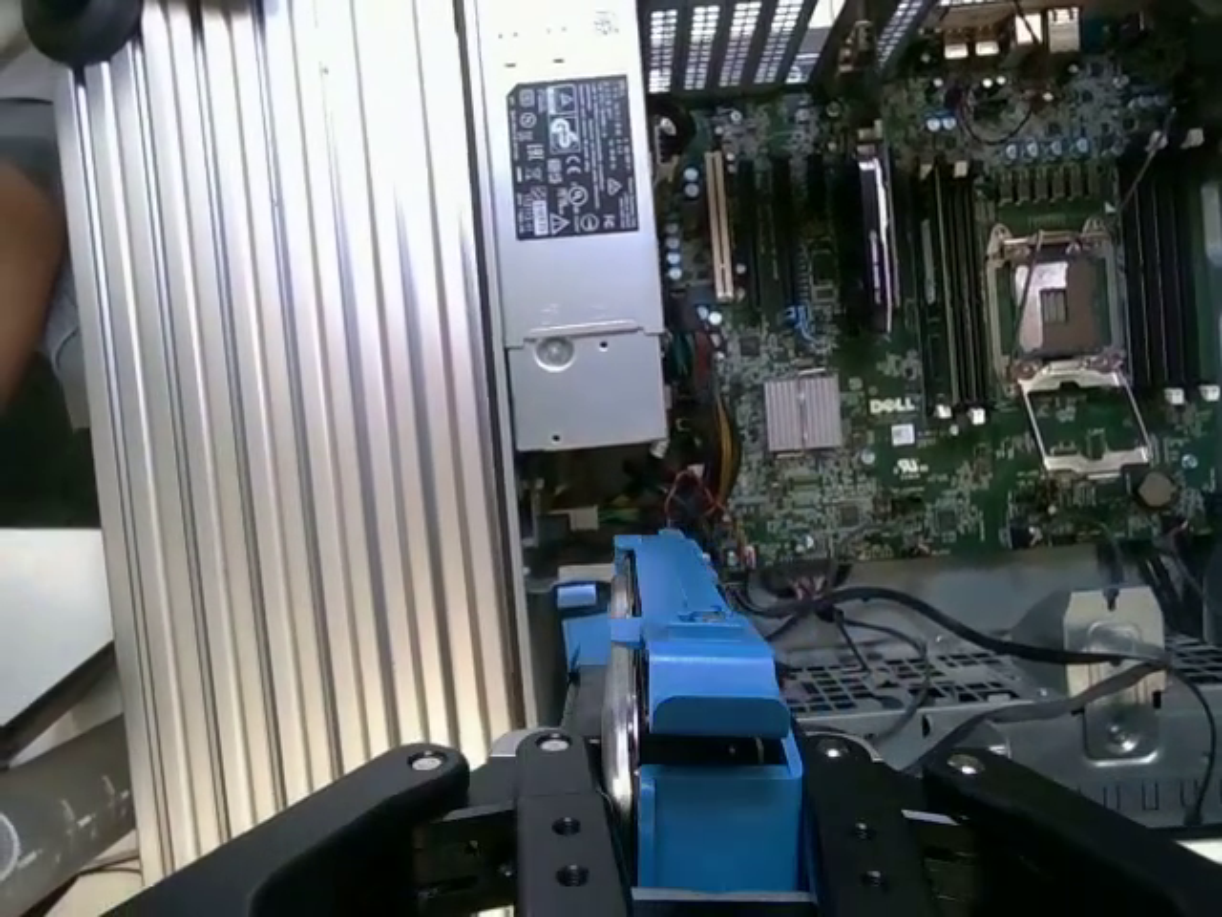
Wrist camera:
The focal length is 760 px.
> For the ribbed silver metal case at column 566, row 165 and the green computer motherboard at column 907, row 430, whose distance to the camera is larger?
The green computer motherboard
